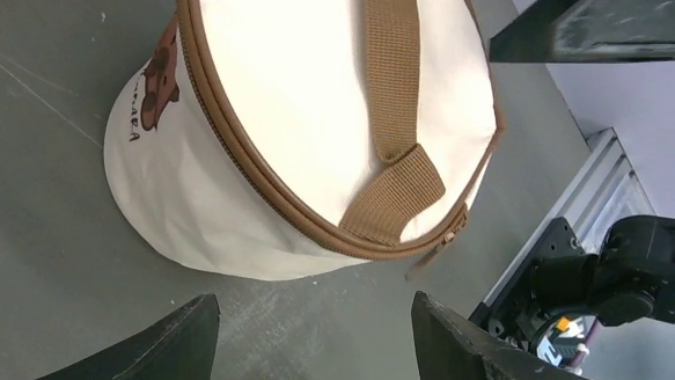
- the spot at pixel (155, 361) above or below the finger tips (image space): Below
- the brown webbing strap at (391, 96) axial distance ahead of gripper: 94 millimetres
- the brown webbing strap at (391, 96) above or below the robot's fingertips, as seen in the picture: Above
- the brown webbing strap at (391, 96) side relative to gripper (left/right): Right
